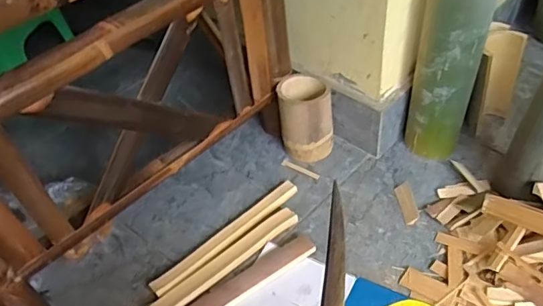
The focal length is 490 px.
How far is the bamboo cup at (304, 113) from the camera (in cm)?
81.5
